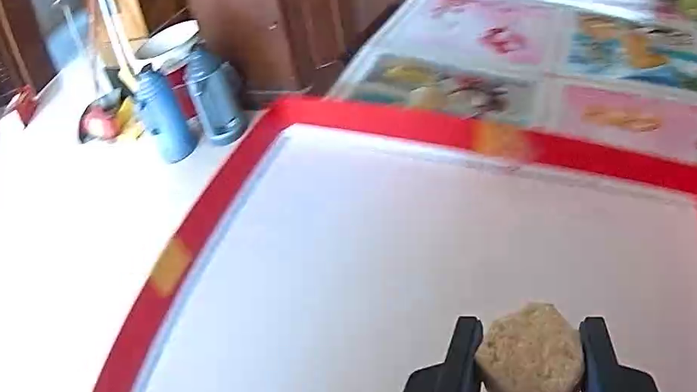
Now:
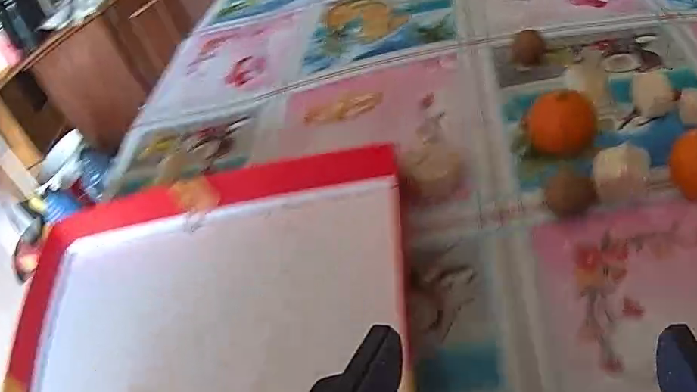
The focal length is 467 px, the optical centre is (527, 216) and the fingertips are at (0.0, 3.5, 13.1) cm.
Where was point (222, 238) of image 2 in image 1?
[529, 191]
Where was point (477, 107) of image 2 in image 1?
out of view
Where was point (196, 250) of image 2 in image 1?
[490, 190]
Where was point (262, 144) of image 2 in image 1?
[542, 118]
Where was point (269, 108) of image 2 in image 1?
[543, 87]
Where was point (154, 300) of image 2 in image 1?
[429, 223]
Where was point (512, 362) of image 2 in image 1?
out of view
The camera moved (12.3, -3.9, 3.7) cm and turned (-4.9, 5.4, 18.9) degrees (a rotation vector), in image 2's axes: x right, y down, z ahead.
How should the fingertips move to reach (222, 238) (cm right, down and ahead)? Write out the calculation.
Same point in image 1: (529, 191)
Lens distortion: too large to triangulate
Depth ≈ 20.5 cm
Right of the camera ≈ -15.9 cm
Down from the camera ≈ 1.2 cm
Offset = (right, down, depth) - fingertips = (-15.9, 1.2, 20.5) - (0.0, 3.5, 13.1) = (-15.9, -2.3, 7.4) cm
Between the fingers? no
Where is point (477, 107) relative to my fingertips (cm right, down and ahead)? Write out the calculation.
Same point in image 1: out of view, so can't triangulate
Depth ≈ 25.7 cm
Right of the camera = (x - centre x) × depth / focal length = (477 - 527) × 25.7 / 467 = -2.8 cm
Down from the camera = (y - centre y) × depth / focal length = (107 - 216) × 25.7 / 467 = -6.0 cm
Offset = (right, down, depth) - fingertips = (-2.8, -6.0, 25.7) - (0.0, 3.5, 13.1) = (-2.8, -9.5, 12.6) cm
Between the fingers? no
